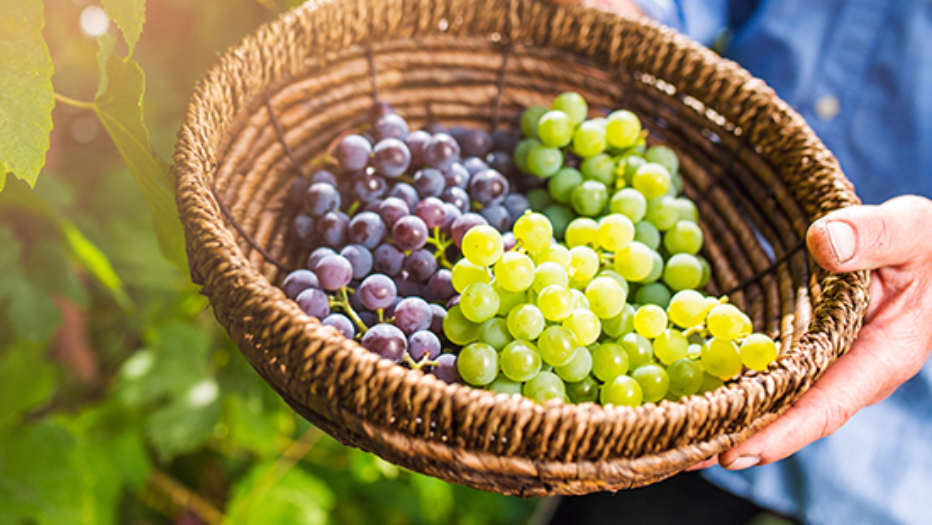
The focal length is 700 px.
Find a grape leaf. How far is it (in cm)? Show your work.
Pixel: (138, 146)
Opposite edges: (100, 38), (183, 271)
Size in the image = sqrt((183 - 100)**2 + (271 - 38)**2) = 247 px
Physical size ~ 8.9 cm
Depth = focal length * physical size / size in the image = 700 * 8.9 / 247 = 25.2 cm
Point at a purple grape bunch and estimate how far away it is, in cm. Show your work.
Pixel: (397, 231)
Opposite edges: (346, 336), (451, 129)
Size in the image = sqrt((451 - 346)**2 + (336 - 129)**2) = 232 px
Physical size ~ 9.8 cm
Depth = focal length * physical size / size in the image = 700 * 9.8 / 232 = 29.6 cm
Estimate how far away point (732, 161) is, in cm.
33.6
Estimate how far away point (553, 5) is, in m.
0.337
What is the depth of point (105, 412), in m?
0.408
